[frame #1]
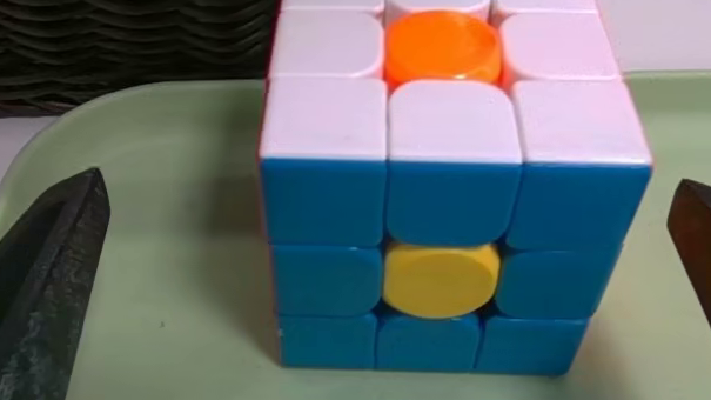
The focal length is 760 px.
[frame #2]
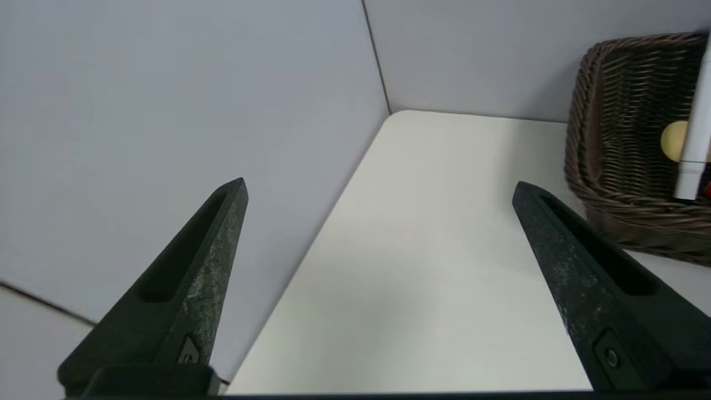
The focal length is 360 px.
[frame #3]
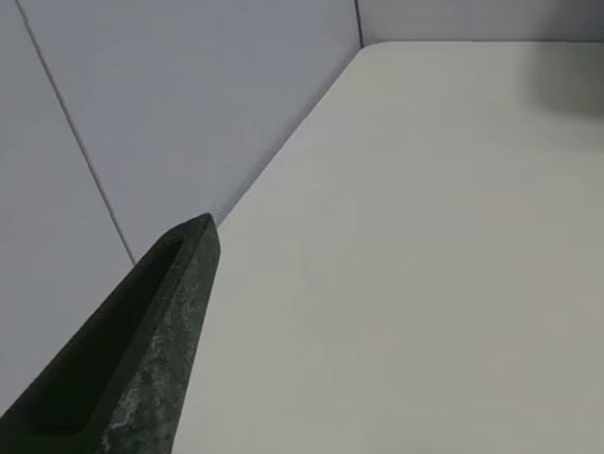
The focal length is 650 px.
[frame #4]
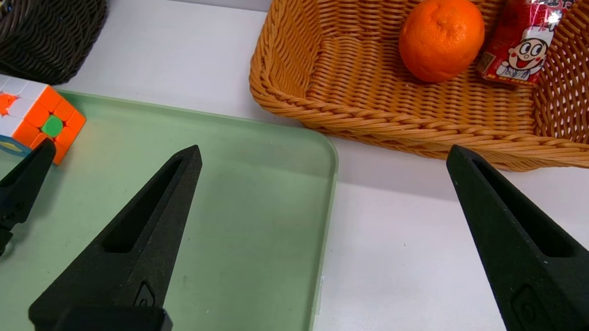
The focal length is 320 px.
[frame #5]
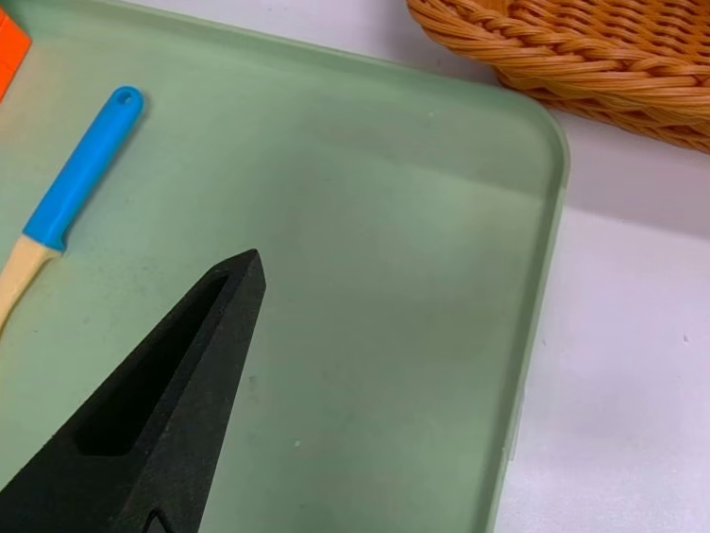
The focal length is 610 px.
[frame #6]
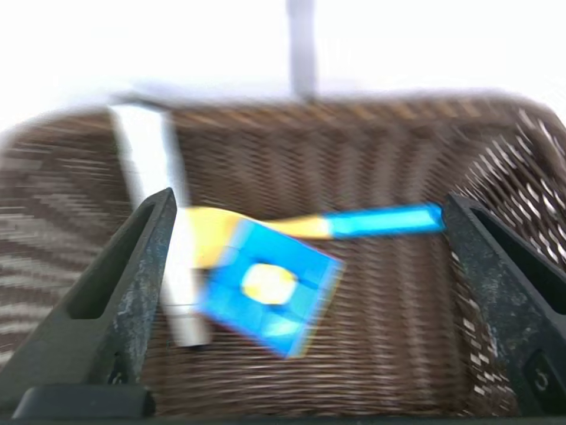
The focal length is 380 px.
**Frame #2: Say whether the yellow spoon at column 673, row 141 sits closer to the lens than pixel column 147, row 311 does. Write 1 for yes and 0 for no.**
0

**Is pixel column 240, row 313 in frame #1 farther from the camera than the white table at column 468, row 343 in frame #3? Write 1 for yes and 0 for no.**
0

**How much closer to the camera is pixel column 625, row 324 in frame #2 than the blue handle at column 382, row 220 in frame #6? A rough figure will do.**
18 cm

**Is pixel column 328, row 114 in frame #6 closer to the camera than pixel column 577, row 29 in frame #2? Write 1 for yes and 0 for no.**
1

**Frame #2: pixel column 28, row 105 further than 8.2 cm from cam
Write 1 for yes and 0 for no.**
1

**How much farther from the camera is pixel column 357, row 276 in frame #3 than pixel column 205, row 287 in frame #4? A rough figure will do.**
11 cm

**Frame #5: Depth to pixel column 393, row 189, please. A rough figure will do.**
28 cm

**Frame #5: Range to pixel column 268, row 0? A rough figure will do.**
32 cm

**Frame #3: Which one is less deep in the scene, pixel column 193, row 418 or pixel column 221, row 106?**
pixel column 193, row 418

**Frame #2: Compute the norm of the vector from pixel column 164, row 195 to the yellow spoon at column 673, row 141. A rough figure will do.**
43 cm

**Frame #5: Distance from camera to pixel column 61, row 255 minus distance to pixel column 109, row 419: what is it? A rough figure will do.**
21 cm

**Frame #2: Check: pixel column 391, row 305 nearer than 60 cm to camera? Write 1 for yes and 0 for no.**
1

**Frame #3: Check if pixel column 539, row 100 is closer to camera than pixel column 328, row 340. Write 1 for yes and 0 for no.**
0

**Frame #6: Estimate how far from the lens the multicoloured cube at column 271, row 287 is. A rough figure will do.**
22 cm

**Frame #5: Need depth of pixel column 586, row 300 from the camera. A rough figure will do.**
26 cm

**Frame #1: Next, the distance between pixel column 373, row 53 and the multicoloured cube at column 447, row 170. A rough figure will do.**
3 cm

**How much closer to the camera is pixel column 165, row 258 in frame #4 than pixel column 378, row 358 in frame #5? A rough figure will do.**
17 cm

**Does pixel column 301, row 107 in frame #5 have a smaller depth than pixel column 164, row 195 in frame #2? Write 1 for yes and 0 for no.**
0

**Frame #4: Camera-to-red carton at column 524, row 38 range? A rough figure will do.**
27 cm

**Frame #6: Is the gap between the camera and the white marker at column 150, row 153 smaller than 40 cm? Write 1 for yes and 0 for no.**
1

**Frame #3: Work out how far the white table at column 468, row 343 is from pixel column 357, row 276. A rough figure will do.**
8 cm

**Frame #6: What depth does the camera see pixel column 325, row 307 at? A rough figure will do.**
25 cm

